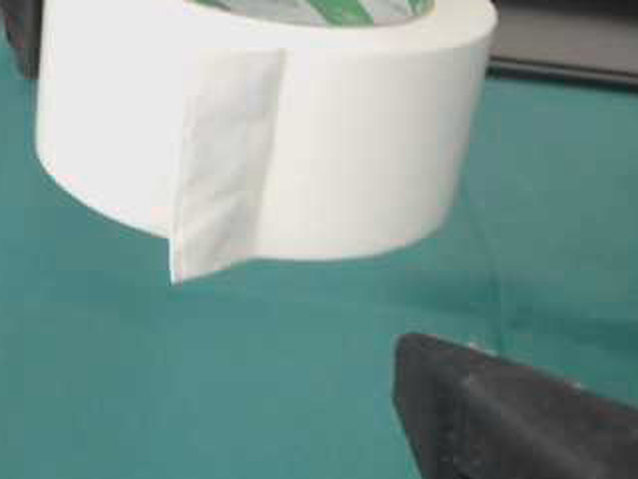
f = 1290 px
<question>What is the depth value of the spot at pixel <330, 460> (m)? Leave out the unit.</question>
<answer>0.488</answer>
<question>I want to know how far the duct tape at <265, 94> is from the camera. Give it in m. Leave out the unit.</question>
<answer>0.274</answer>
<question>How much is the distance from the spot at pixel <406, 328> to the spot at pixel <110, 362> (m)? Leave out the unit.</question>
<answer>0.133</answer>
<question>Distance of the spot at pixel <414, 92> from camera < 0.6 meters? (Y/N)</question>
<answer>Y</answer>
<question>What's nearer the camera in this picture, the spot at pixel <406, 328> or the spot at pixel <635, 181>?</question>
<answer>spot at pixel <406, 328></answer>
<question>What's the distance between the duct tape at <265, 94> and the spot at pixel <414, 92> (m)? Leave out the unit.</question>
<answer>0.035</answer>
